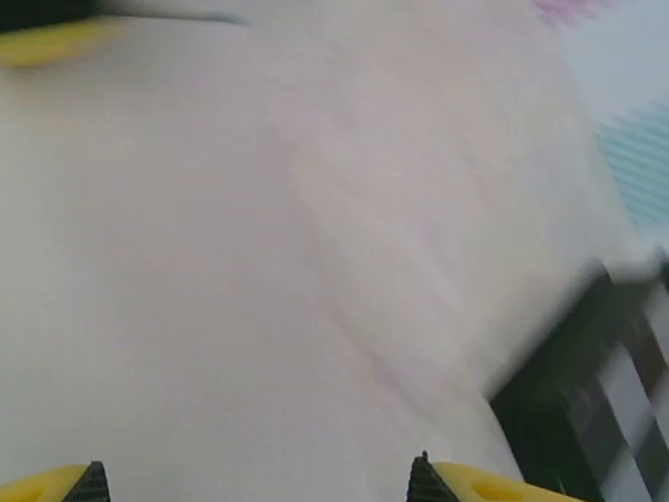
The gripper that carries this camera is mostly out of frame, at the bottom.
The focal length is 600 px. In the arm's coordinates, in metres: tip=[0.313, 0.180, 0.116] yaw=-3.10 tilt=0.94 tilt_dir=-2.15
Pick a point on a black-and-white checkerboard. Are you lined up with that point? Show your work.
Black-and-white checkerboard: pixel (621, 407)
Spot straight below the gripper: (28, 466)
Gap right in the picture ≈ 0.290 m
Gap up in the picture ≈ 0.021 m
Picture right, in the arm's axes = (cos(yaw), sin(yaw)) = (cos(-3.10), sin(-3.10)) = (-0.999, -0.042)
Picture up, in the arm's axes = (-sin(yaw), cos(yaw)) = (0.042, -0.999)
Move = gap right * picture right + gap up * picture up = 0.290 * (-0.999, -0.042) + 0.021 * (0.042, -0.999) = (-0.289, -0.033) m
Target = tip + move = (0.313, 0.180) + (-0.289, -0.033) = (0.024, 0.147) m
Distance to move = sqrt((-0.289)^2 + (-0.033)^2) = 0.291 m
Lined up (within 0.02 m)? 0.291 >= 0.02, so no
